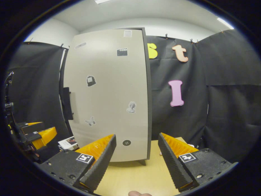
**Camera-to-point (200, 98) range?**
~0.821 m

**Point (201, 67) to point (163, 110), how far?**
~0.803 m

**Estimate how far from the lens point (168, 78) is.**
~0.917 m

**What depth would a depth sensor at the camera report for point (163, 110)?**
~0.913 m

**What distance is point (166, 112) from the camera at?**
~0.907 m

